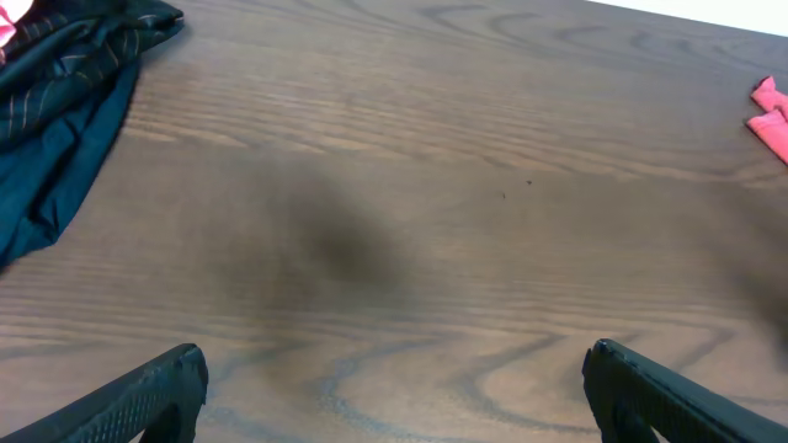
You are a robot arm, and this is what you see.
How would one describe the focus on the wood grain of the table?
Mostly sharp, with some blurred patches
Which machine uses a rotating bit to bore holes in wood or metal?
A drill
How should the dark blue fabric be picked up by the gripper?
Pinch a raised fold of the fabric gently between the fingers and lift it slowly.
How far must I push the gripper forward so the fingertips line up with the navy-blue garment at pixel (x=49, y=161)?
217 mm
What side-to-side motion aligns the claw with the navy-blue garment at pixel (x=49, y=161)?
261 mm left
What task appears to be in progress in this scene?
Probably handling or sorting cloth items
